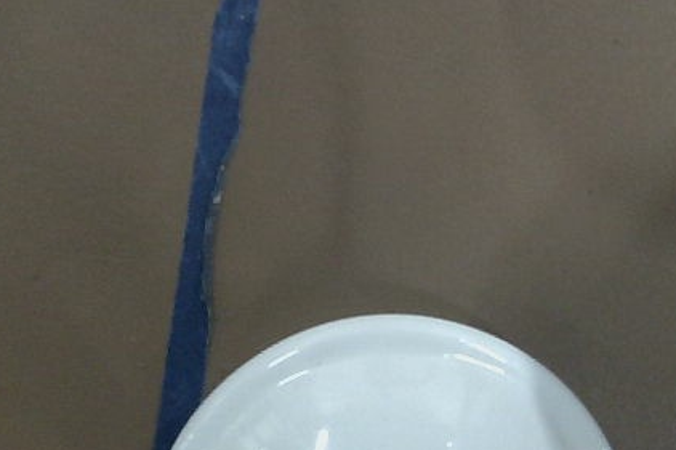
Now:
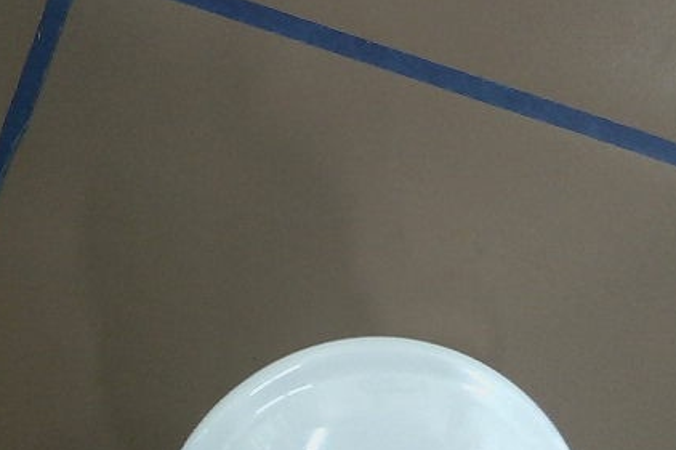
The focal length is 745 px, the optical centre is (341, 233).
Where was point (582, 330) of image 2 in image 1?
out of view
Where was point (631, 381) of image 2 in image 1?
out of view
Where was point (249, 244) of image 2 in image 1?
out of view
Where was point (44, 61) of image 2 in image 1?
out of view
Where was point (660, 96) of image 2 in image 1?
out of view
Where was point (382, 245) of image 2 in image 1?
out of view
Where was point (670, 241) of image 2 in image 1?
out of view
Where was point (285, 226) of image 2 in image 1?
out of view
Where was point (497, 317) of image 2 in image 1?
out of view
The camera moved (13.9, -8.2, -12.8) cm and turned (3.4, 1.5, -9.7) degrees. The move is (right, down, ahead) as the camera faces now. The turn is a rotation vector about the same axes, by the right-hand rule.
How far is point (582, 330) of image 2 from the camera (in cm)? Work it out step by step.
Match in image 1: out of view, so can't triangulate
Estimated depth ≈ 31.4 cm
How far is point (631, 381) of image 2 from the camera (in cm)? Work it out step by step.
Match in image 1: out of view, so can't triangulate
Estimated depth ≈ 31.5 cm
